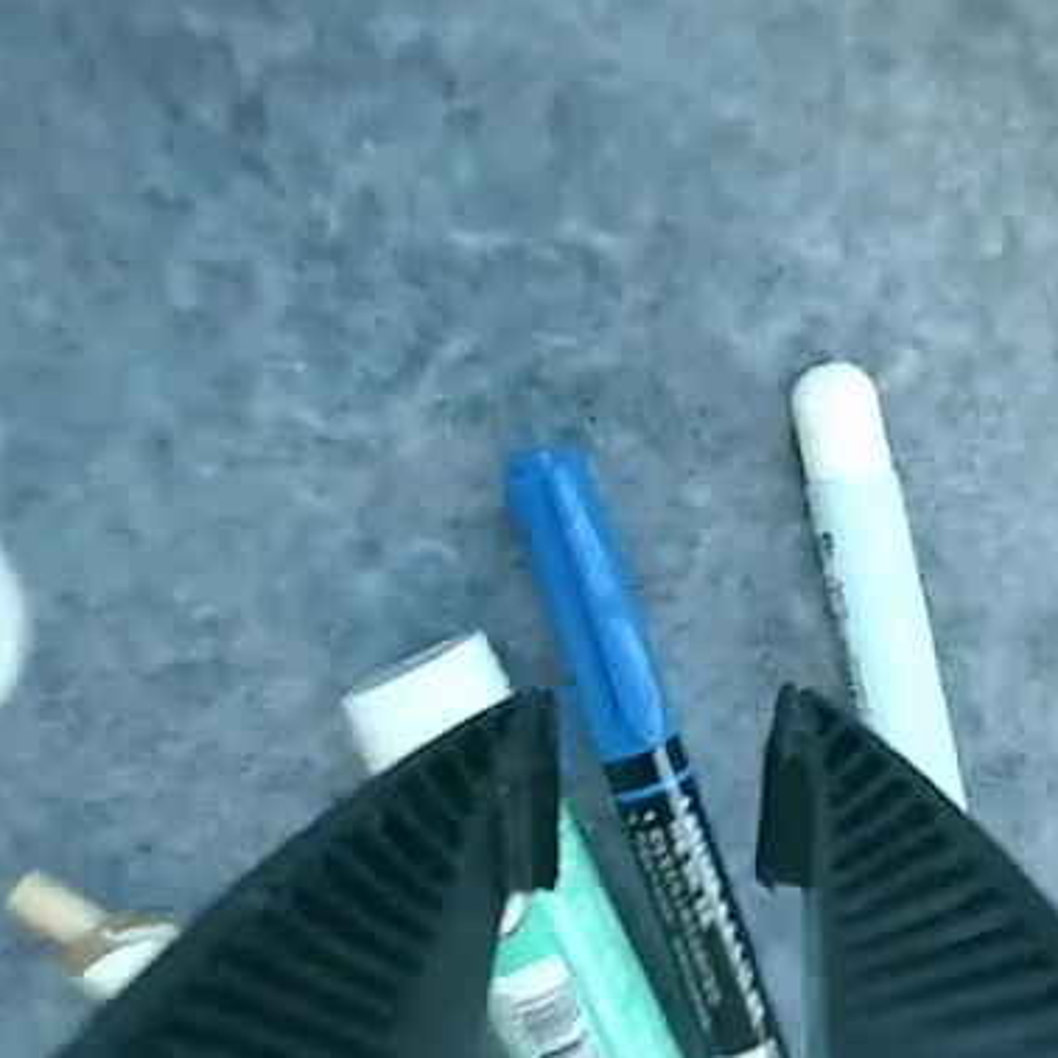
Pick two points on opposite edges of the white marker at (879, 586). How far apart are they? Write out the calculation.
Actual size ~ 1.2 cm
Opposite edges: (830, 597), (918, 579)
Apparent size = sqrt((918 - 830)**2 + (597 - 579)**2) = 90 px
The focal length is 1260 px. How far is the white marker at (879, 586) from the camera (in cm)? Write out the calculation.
Depth = focal length * actual size / apparent size = 1260 * 1.2 / 90 = 16.8 cm
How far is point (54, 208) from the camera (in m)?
0.166
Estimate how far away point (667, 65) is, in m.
0.171
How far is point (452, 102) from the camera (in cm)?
16.9
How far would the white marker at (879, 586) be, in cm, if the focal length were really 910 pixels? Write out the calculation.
Depth = focal length * actual size / apparent size = 910 * 1.2 / 90 = 12.1 cm
